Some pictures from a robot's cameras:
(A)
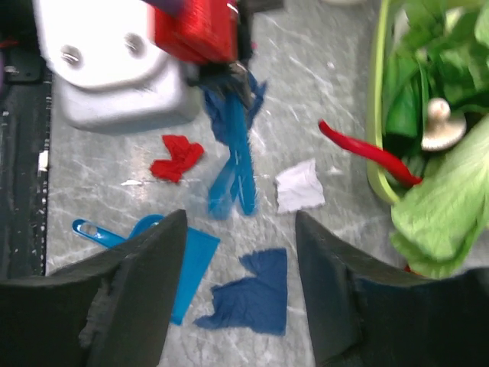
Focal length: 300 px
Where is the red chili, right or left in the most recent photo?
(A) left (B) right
B

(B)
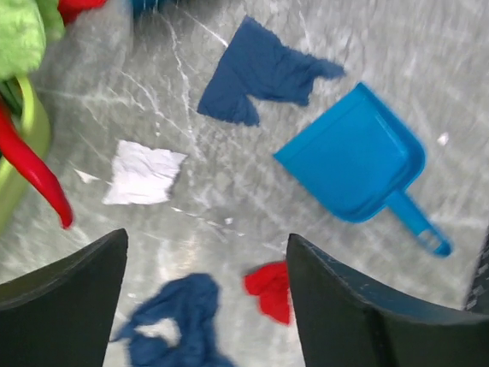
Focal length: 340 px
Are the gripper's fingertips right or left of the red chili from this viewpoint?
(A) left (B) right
B

